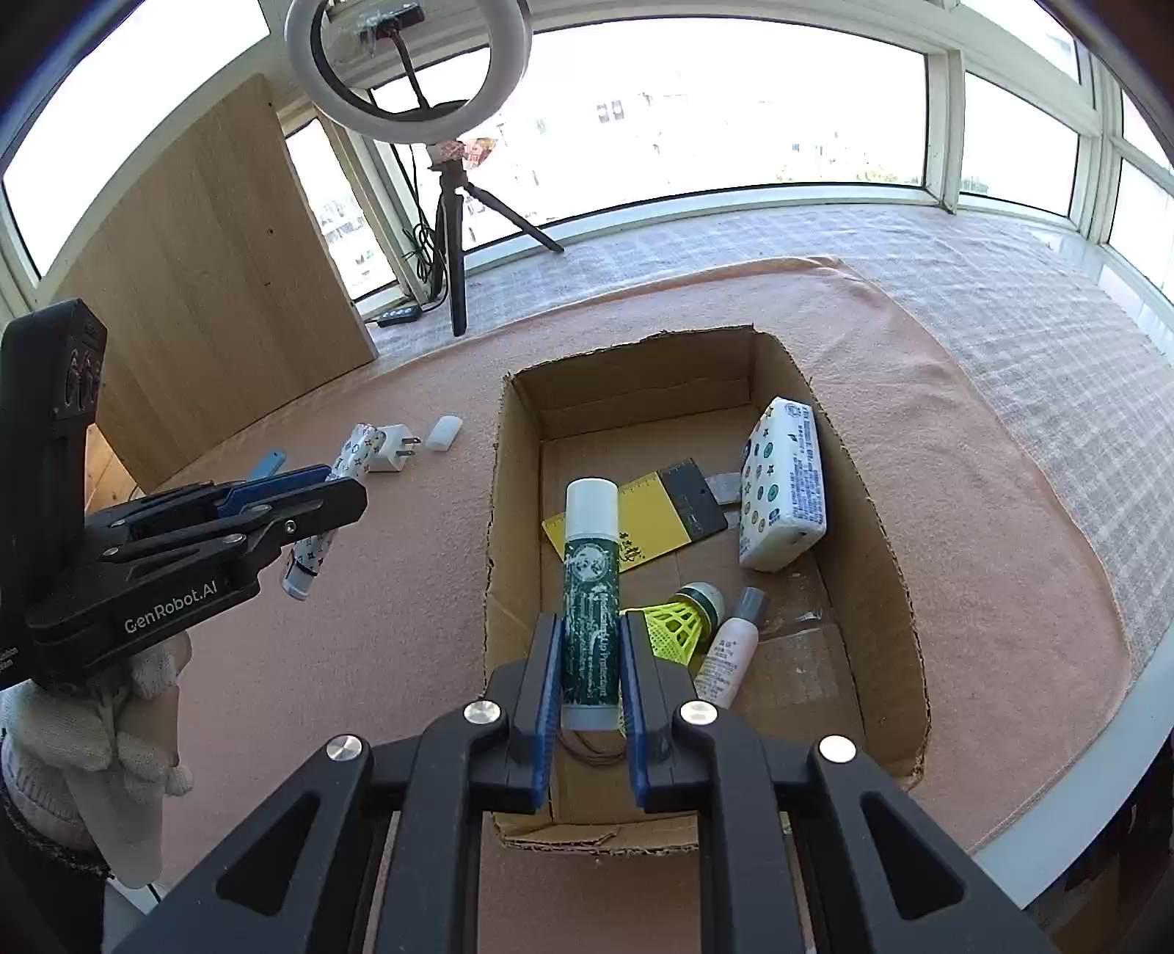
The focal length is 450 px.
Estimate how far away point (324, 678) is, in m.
0.254
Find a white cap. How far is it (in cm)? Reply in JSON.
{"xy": [592, 509], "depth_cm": 12.9}
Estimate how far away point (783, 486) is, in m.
0.190
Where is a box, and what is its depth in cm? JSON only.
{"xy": [874, 558], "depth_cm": 17.0}
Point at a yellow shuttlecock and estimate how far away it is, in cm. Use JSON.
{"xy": [679, 617], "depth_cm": 19.7}
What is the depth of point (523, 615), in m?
0.219
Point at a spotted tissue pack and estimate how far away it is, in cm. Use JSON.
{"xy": [782, 485], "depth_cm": 19.1}
